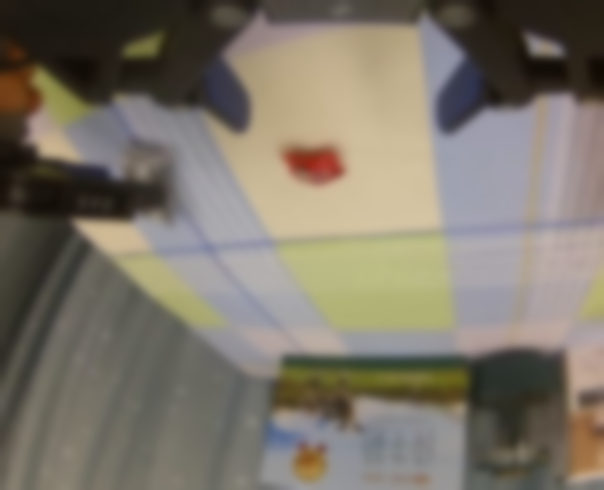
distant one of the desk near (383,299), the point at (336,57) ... the desk near (383,299)
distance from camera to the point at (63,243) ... 1253 mm
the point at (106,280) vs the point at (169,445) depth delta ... 361 mm
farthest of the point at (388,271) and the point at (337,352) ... the point at (337,352)
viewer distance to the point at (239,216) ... 331 mm
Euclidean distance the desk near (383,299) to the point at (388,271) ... 52 mm
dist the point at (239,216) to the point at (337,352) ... 292 mm
